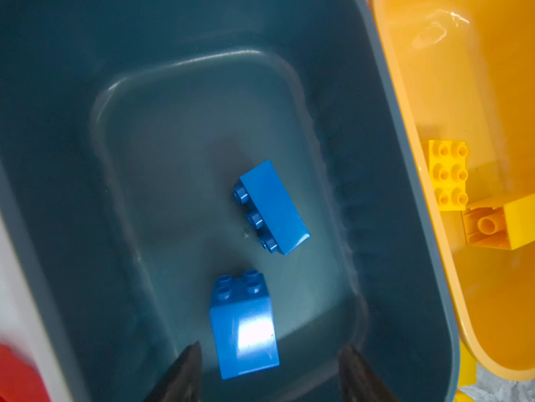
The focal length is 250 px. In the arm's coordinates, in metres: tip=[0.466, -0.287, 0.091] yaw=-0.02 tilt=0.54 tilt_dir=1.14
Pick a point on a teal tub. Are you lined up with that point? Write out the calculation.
Teal tub: at (35, 191)
Going straight down, the gripper lands at: (252, 322)
Error right in the picture ≈ -0.086 m
Error up in the picture ≈ 0.060 m
Picture right, in the arm's axes = (cos(yaw), sin(yaw)) = (cos(-0.02), sin(-0.02)) = (1.000, -0.020)
Picture up, in the arm's axes = (-sin(yaw), cos(yaw)) = (0.020, 1.000)
Move = error right · picture right + error up · picture up = -0.086 · (1.000, -0.020) + 0.060 · (0.020, 1.000) = (-0.085, 0.062) m
Target = tip + move = (0.466, -0.287) + (-0.085, 0.062) = (0.381, -0.225) m
Distance to move = √((-0.085)² + 0.062²) = 0.105 m
Lined up (within 0.02 m)? 0.105 ≥ 0.02, so no
